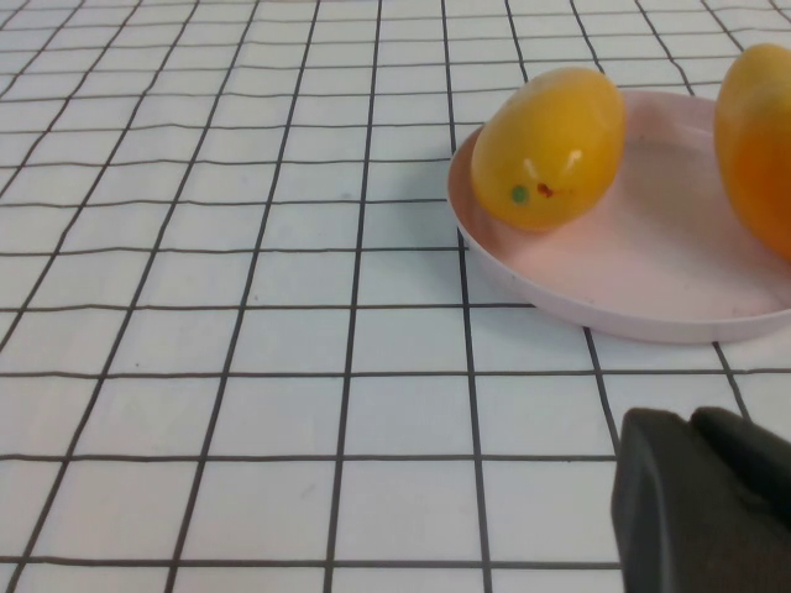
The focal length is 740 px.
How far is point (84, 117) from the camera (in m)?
0.456
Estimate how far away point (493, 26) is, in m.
0.529
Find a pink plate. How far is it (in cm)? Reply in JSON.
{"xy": [660, 264], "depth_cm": 32.8}
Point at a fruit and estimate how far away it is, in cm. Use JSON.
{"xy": [548, 153], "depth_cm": 29.8}
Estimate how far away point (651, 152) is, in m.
0.394
